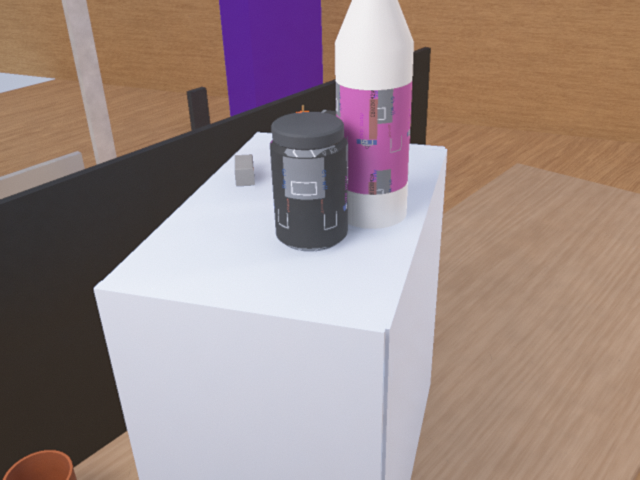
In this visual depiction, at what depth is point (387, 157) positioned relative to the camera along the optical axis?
2.148 feet

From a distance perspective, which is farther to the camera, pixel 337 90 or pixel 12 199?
pixel 12 199

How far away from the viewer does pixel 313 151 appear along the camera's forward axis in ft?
1.97

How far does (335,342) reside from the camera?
55.6cm

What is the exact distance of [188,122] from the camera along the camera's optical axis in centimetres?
422.7

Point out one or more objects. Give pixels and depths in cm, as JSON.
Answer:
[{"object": "block", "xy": [244, 170], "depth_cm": 78.5}]

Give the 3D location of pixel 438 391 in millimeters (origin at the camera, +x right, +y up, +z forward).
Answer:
(195, -250, 1075)

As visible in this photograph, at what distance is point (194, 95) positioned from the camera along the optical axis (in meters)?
3.96

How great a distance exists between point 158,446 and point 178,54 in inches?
171.08

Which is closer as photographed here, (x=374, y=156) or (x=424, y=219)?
(x=374, y=156)

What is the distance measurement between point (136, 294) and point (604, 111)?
3.65 m

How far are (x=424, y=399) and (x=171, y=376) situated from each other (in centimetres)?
49.2

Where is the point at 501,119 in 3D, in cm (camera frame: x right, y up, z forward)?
(110.0, 73.0, 394.9)

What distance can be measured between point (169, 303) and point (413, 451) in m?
0.49

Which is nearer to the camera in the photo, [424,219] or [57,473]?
[424,219]

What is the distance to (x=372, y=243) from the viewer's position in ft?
2.18

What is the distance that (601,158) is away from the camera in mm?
3522

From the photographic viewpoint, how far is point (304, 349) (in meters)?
0.57
